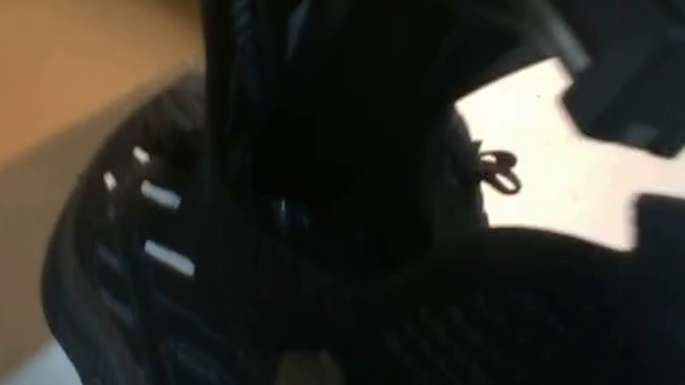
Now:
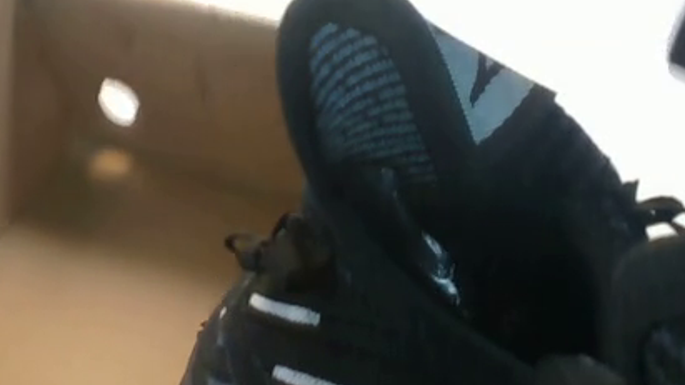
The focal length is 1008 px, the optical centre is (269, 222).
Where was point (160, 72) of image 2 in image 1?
out of view
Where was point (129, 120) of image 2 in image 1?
out of view
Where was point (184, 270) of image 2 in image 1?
hidden
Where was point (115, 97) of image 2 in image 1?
out of view
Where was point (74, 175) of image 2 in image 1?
out of view
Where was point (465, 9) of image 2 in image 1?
out of view
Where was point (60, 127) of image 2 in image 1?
out of view
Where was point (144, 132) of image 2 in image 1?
out of view
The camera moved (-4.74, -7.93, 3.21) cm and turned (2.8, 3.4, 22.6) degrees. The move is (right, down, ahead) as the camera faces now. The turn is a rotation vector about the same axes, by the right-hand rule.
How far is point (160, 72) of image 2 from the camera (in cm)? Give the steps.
In image 1: out of view, so can't triangulate
Depth by eye ≈ 53.5 cm
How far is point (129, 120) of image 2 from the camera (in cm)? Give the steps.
In image 1: out of view, so can't triangulate
Depth by eye ≈ 58.9 cm
